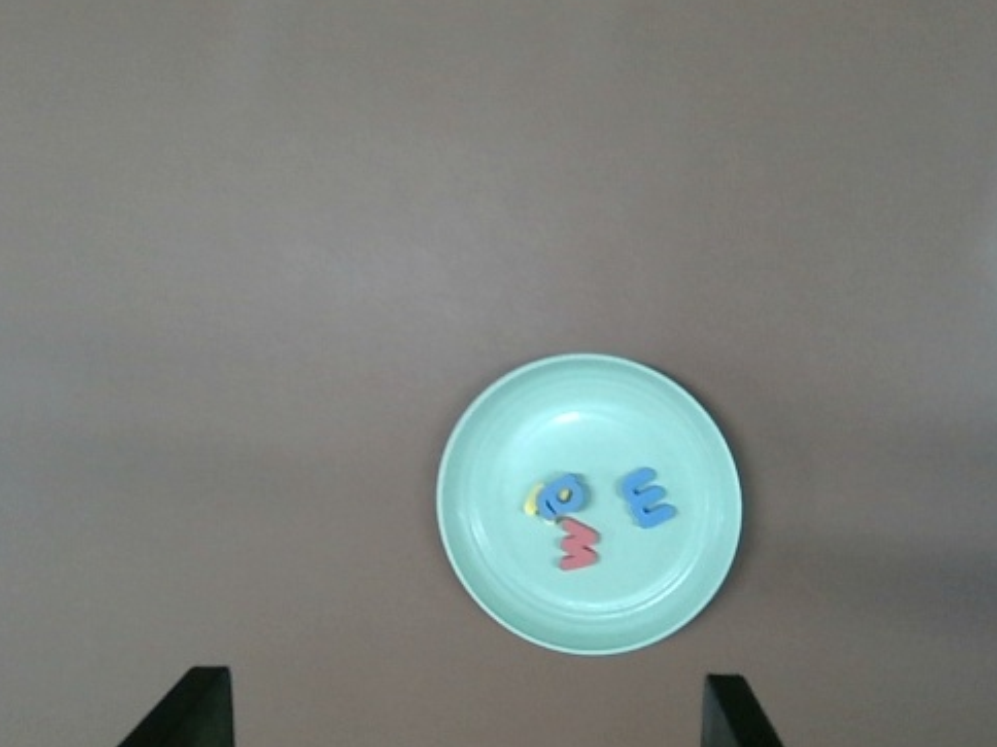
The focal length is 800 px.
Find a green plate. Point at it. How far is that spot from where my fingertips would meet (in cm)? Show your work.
Where the fingertips would meet: pixel (469, 714), depth: about 16.4 cm
Green plate: pixel (598, 418), depth: about 53.7 cm
Forward = object depth - fingertip depth = 53.7 - 16.4 = 37.3 cm
Right of the fingertips: about 6.3 cm
Down from the fingertips: about -5.8 cm
Straight-line distance = sqrt(forward^2 + right^2 + down^2) = sqrt(37.3^2 + 6.3^2 + (-5.8)^2) = 38.3 cm
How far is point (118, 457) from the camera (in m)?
0.614
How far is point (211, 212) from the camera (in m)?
0.584
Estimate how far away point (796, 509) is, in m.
0.522
